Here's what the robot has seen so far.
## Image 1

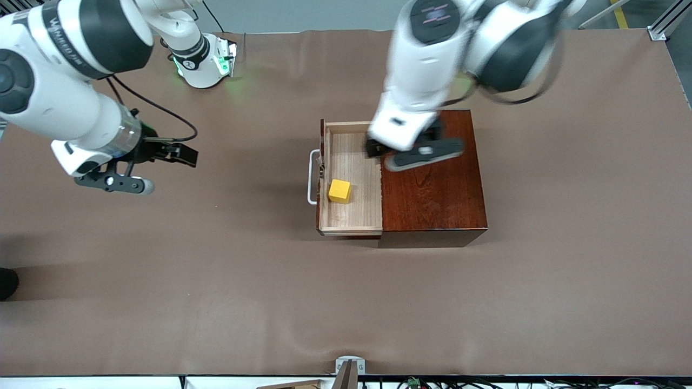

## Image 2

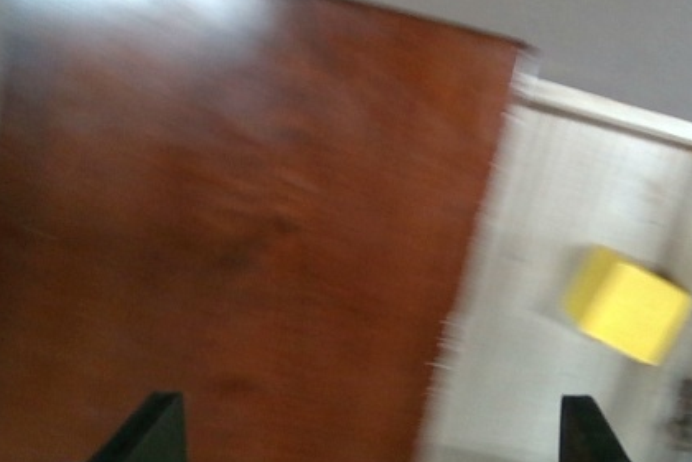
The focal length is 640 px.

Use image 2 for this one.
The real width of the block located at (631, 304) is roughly 3.0 inches.
